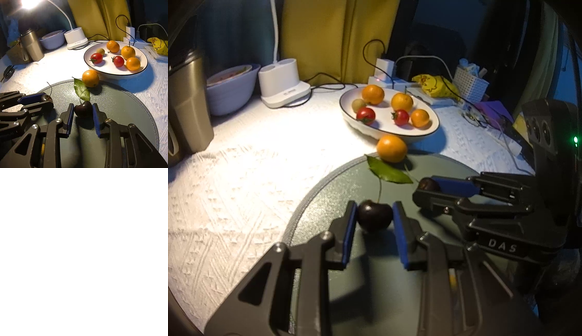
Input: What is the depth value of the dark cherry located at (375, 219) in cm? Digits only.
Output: 11.1
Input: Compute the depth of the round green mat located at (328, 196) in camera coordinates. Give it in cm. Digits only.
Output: 15.3
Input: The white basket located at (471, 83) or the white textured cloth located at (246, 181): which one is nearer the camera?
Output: white textured cloth
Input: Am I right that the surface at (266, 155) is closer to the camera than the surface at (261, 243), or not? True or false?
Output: false
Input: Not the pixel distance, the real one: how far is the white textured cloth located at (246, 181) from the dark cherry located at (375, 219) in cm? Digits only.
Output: 15.3
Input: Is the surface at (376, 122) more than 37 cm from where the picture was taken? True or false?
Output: false
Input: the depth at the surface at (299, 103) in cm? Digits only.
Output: 27.2
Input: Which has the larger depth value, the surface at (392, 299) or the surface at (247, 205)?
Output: surface at (247, 205)
